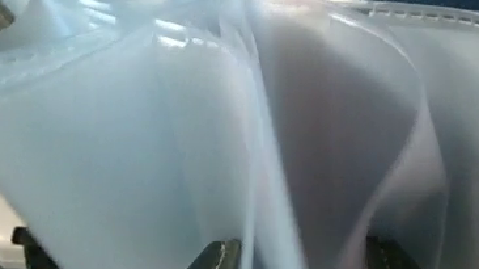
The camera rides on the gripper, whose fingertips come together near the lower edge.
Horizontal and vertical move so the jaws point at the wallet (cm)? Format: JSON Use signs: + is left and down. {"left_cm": 2.5, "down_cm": -2.9}
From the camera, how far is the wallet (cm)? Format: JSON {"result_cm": 8.8}
